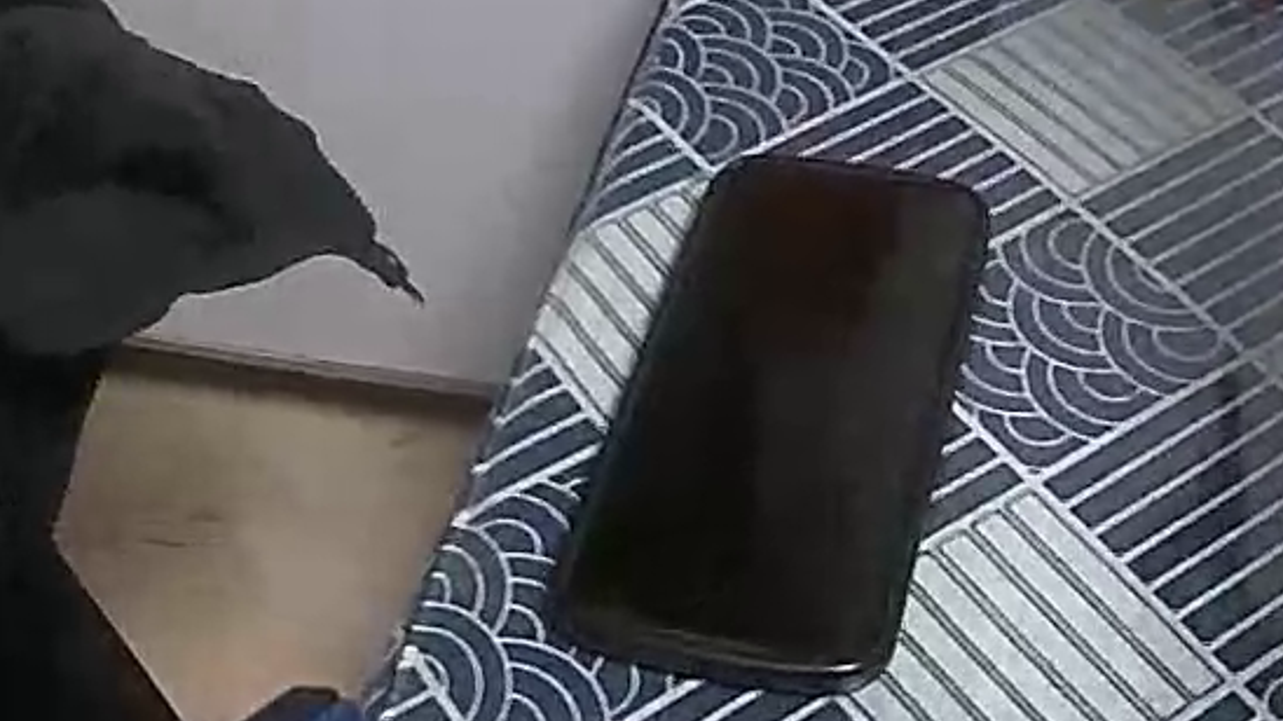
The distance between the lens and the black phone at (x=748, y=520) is 42cm.
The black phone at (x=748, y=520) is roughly 8cm across.
